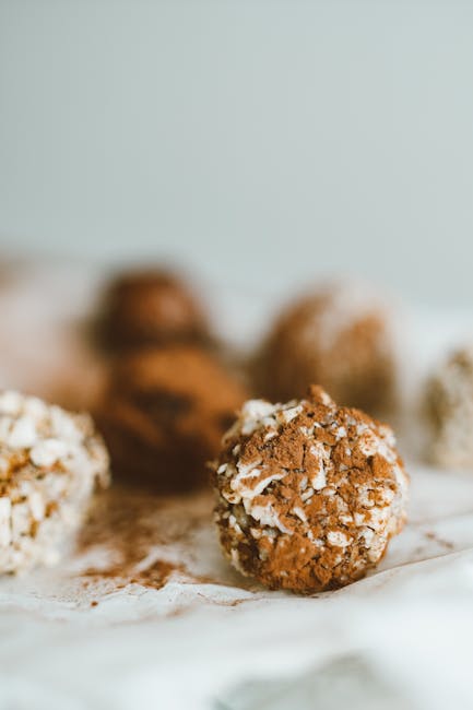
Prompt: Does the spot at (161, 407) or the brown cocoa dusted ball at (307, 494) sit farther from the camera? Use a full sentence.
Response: In terms of distance to the camera, between the spot at (161, 407) and the brown cocoa dusted ball at (307, 494) the larger belongs to the spot at (161, 407).

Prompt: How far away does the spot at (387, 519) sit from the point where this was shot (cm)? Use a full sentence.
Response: The spot at (387, 519) has a depth from the camera of 19.2 cm.

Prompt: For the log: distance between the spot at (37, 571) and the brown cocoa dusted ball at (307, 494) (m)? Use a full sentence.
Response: The real-world distance between the spot at (37, 571) and the brown cocoa dusted ball at (307, 494) is approximately 0.049 m.

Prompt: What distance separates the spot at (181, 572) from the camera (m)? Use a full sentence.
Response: From where the picture was taken, the spot at (181, 572) is about 0.203 m away.

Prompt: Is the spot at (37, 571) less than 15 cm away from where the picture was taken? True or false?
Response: false

